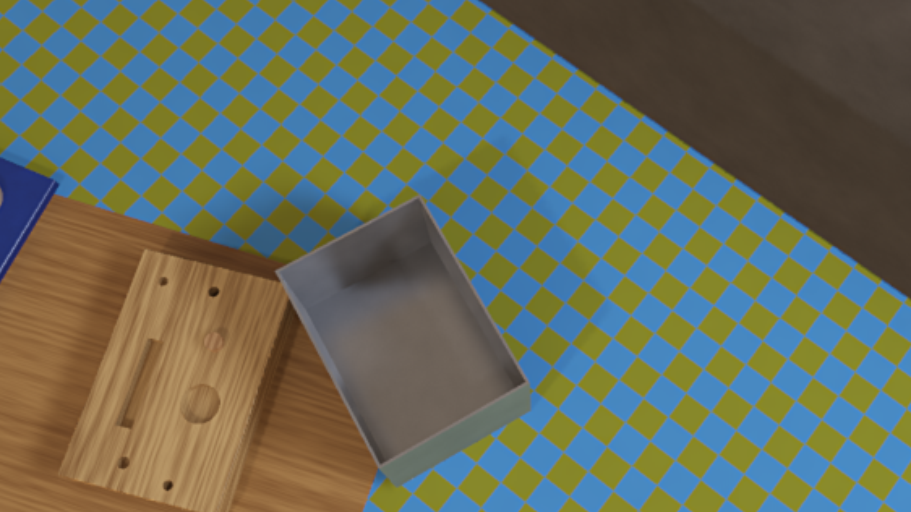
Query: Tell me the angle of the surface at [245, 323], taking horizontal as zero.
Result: 0°
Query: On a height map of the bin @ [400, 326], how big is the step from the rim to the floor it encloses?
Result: 8 cm
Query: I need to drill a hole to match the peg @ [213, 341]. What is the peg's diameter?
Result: 1 cm
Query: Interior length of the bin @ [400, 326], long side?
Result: 13 cm
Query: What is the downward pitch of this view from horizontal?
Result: 72°
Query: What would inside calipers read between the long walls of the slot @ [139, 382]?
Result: 1 cm
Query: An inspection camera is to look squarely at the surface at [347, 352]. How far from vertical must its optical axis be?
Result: 0°
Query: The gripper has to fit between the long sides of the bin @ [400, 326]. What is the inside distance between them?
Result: 9 cm
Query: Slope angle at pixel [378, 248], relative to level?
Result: 90°
